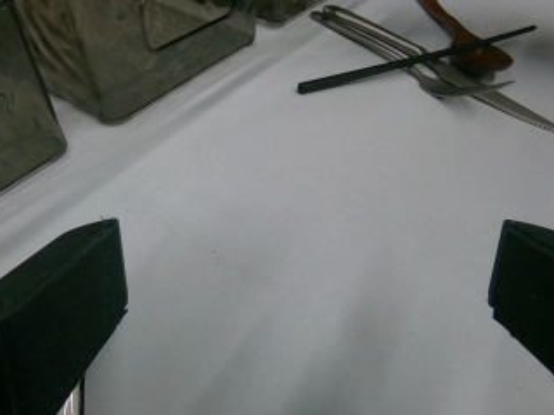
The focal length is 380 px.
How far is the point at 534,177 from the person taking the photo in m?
0.222

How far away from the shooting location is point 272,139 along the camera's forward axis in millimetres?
221

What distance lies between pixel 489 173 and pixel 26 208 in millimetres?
245

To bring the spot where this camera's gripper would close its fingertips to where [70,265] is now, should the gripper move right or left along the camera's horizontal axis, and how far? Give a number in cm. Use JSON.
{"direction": "left", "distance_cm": 4.5}

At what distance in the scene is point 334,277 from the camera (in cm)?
16.3

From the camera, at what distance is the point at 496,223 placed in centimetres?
19.4

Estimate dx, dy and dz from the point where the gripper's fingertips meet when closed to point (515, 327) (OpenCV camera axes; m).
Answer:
(0.041, 0.017, -0.036)

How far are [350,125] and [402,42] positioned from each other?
0.128 m

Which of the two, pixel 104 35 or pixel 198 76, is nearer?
pixel 104 35

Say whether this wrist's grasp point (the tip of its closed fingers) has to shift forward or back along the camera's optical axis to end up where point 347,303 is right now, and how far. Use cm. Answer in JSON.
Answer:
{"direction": "forward", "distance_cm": 4.2}

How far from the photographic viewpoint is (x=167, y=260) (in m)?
0.160

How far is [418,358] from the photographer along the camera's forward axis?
0.469 ft

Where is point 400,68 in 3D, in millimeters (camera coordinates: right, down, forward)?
(95, -107, 288)

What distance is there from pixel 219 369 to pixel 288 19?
11.72 inches

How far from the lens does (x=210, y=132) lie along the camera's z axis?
0.220 m

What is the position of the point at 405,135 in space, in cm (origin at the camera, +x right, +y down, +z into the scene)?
(8.1, -4.5, 23.6)

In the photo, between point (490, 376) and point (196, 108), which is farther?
point (196, 108)

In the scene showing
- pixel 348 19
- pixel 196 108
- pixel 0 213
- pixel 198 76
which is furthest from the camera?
pixel 348 19

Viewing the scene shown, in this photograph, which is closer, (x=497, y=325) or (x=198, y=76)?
(x=497, y=325)

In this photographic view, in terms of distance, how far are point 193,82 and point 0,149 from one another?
0.124 meters

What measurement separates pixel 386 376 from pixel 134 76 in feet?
0.638

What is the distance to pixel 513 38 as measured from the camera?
13.81 inches

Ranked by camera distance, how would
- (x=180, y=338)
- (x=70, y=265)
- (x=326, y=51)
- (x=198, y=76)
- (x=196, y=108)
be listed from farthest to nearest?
(x=326, y=51), (x=198, y=76), (x=196, y=108), (x=180, y=338), (x=70, y=265)

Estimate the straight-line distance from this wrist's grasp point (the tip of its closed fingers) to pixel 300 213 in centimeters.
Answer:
7.2

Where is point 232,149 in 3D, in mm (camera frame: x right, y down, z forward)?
(-25, -33, 212)

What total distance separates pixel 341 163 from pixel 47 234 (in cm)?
15.0

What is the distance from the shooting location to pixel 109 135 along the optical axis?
20.9 centimetres
